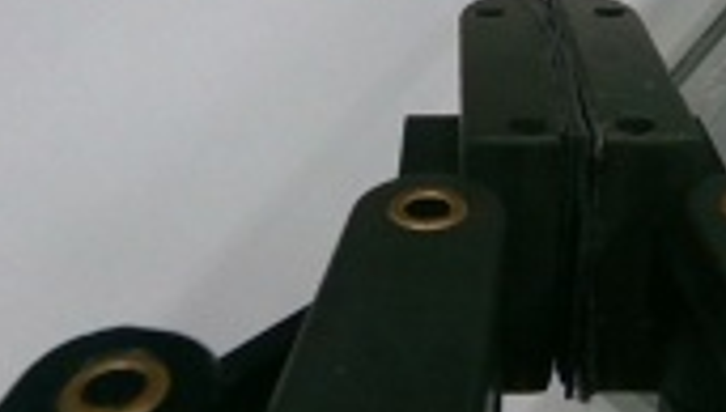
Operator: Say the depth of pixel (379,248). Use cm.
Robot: 7.4 centimeters
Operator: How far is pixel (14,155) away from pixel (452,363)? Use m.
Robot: 0.174 meters
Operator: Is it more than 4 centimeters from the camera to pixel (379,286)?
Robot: yep
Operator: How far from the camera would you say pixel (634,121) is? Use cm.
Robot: 8.5 centimeters
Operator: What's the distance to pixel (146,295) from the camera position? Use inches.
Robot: 7.8 inches
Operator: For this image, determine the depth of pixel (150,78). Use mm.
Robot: 219 millimeters
